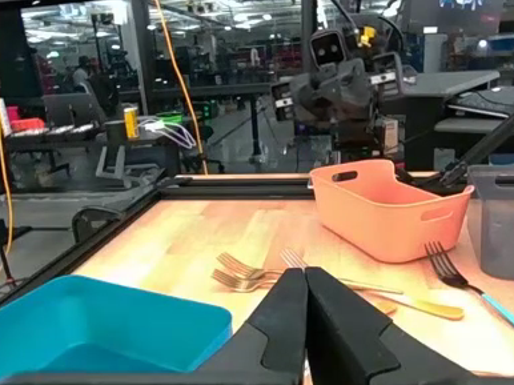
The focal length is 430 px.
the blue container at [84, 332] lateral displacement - 6.9 in left.
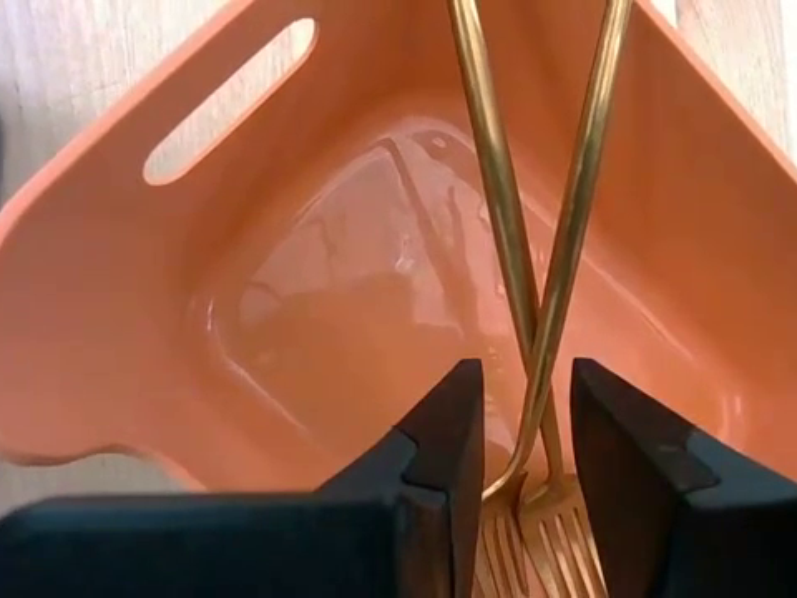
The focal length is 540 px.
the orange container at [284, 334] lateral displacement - 2.8 in left.
